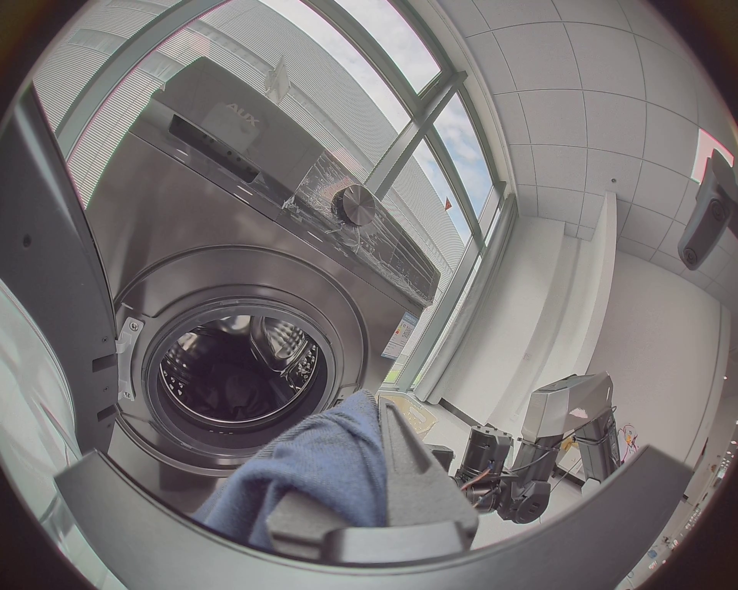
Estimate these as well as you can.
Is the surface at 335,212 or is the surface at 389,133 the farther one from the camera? Between the surface at 389,133 and the surface at 335,212, the one that lies farther from the camera is the surface at 389,133.
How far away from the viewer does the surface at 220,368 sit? Relative to the camera, the surface at 220,368 sits at a depth of 0.407 metres.
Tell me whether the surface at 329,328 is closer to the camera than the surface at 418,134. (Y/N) Y
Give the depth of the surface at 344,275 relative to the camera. Looking through the camera, the surface at 344,275 is about 0.301 metres away.
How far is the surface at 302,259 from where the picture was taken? The surface at 302,259 is at a depth of 0.256 metres.
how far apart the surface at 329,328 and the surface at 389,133 As the crow flies, the surface at 329,328 to the surface at 389,133 is 1.396 metres.
